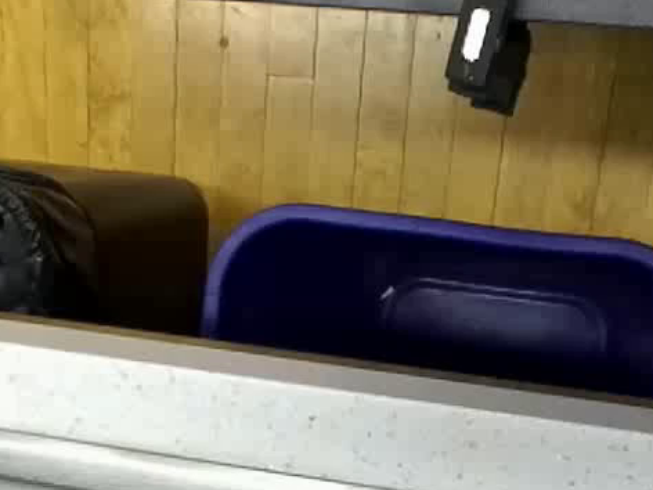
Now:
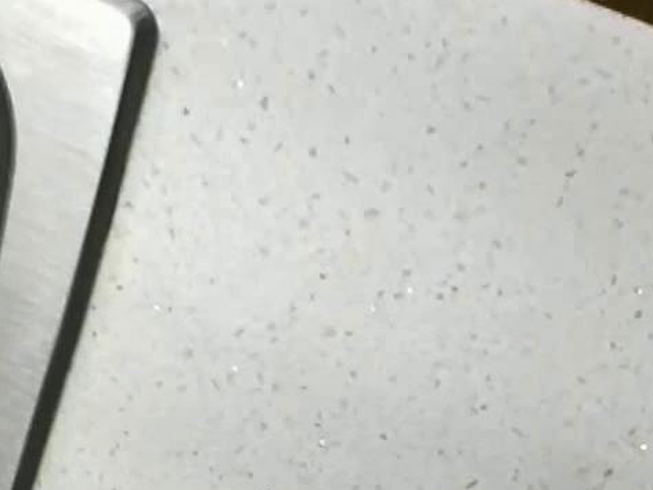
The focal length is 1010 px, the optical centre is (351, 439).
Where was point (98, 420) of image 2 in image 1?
out of view
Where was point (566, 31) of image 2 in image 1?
out of view
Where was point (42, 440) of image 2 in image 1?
out of view
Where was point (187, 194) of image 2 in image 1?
out of view
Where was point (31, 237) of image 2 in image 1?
out of view
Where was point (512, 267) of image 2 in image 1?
out of view
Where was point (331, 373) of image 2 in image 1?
out of view
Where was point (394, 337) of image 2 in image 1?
out of view
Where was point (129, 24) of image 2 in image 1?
out of view
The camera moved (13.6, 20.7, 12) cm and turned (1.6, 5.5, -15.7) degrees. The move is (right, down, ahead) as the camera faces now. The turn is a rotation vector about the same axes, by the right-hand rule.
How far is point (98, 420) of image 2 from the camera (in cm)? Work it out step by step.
Same point in image 1: out of view, so can't triangulate
Depth ≈ 32.4 cm
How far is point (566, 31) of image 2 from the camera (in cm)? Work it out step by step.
Same point in image 1: out of view, so can't triangulate
Depth ≈ 27.0 cm
